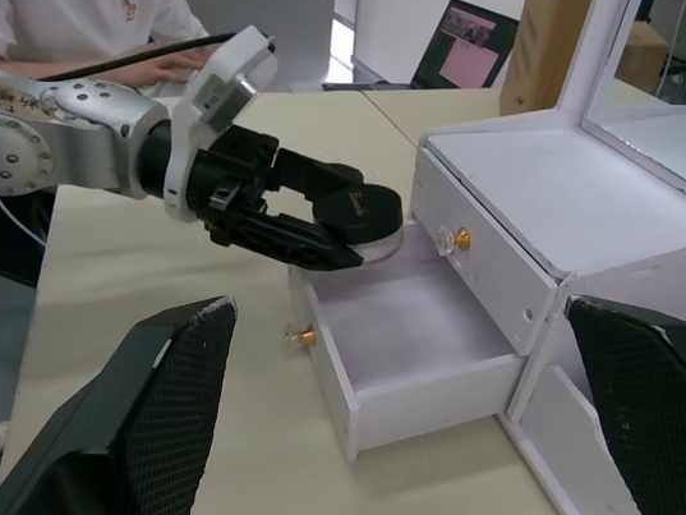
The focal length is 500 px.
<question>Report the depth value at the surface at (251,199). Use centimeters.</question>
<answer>About 28.7 cm.</answer>
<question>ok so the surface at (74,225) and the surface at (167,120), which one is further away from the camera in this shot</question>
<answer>The surface at (74,225).</answer>
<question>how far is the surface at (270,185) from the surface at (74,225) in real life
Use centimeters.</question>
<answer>About 20.5 cm.</answer>
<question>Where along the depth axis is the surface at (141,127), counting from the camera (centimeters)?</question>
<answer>About 28.9 cm.</answer>
